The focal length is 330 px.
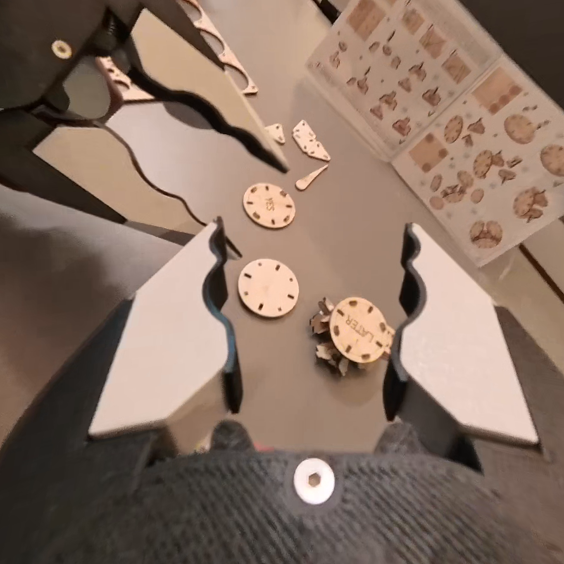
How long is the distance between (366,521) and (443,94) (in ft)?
1.46

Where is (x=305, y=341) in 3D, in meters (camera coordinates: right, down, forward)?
(0.023, 0.047, 0.283)

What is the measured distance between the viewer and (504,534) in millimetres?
45

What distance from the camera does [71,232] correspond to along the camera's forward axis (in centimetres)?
25.9

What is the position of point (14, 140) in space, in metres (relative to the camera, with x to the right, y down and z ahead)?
(-0.098, -0.054, 0.130)

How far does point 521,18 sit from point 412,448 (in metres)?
0.47

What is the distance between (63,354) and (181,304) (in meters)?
0.18

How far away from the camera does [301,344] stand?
0.28m

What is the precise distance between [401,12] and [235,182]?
0.929 ft

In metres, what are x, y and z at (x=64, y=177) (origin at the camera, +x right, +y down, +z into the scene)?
(-0.086, -0.044, 0.141)

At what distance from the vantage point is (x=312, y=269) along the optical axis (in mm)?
316

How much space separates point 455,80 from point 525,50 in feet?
0.25

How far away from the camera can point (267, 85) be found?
40.6 centimetres

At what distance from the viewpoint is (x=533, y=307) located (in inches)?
15.90

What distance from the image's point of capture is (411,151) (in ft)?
1.32

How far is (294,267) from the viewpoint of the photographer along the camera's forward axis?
31.0 cm

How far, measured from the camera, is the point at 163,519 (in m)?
0.05
